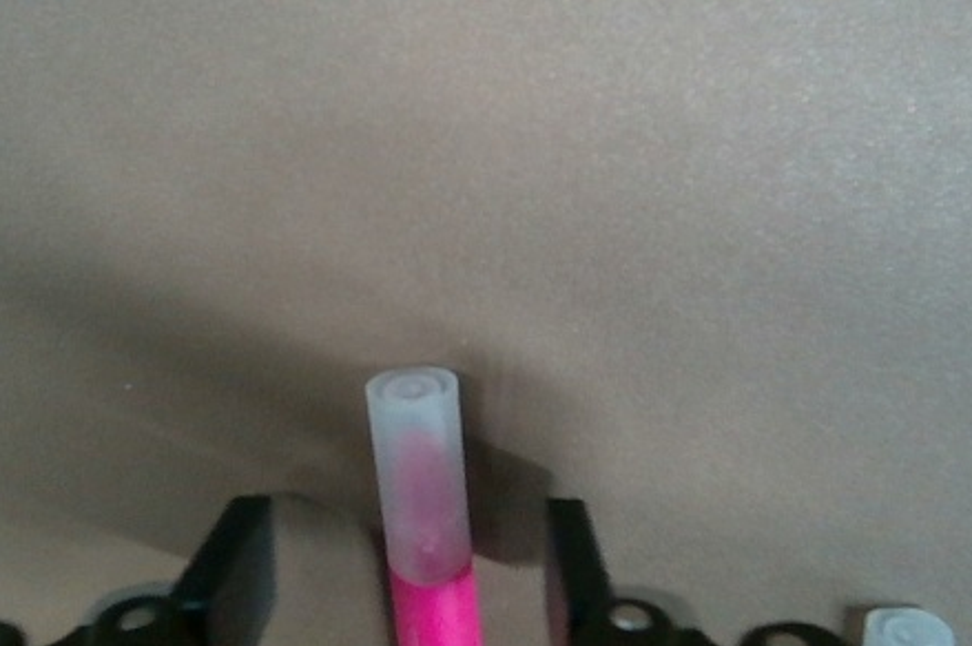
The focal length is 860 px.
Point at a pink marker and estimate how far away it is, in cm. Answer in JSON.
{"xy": [415, 405], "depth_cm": 14.4}
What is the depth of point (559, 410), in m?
0.154
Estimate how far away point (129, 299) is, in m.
0.147
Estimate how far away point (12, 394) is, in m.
0.151
